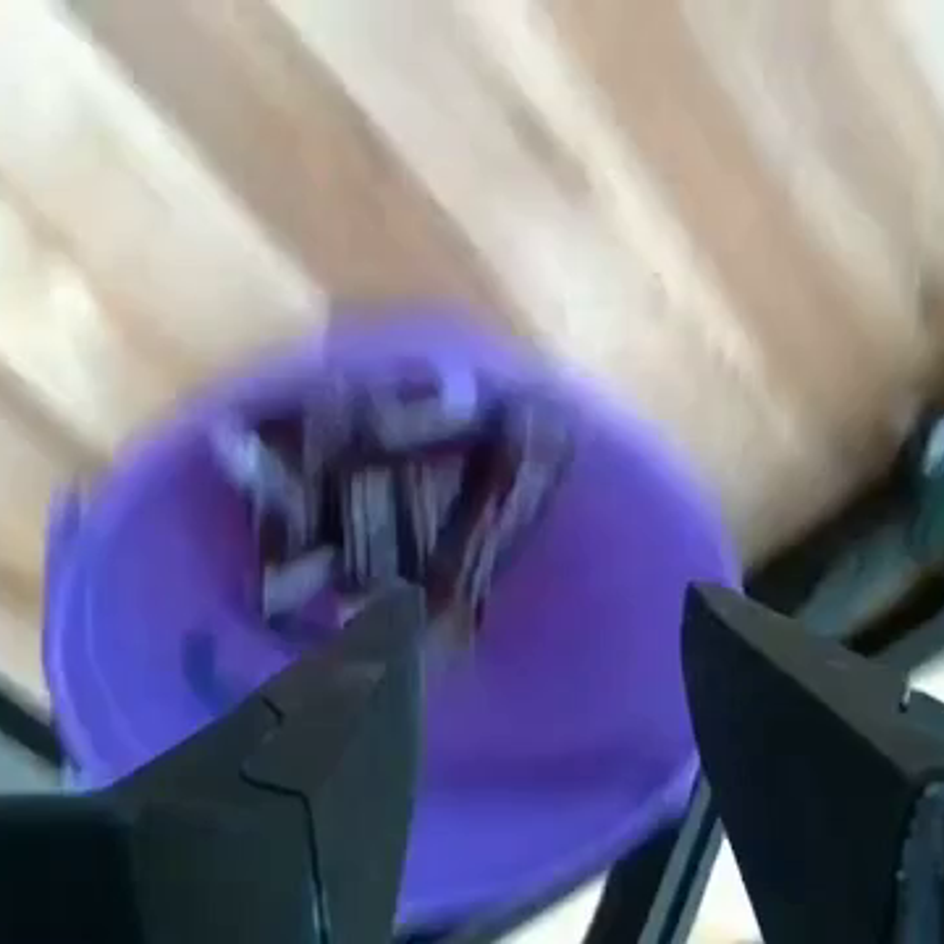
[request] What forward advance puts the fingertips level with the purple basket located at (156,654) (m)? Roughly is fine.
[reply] 0.08 meters
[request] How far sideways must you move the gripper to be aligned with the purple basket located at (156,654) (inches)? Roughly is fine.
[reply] left 4 inches
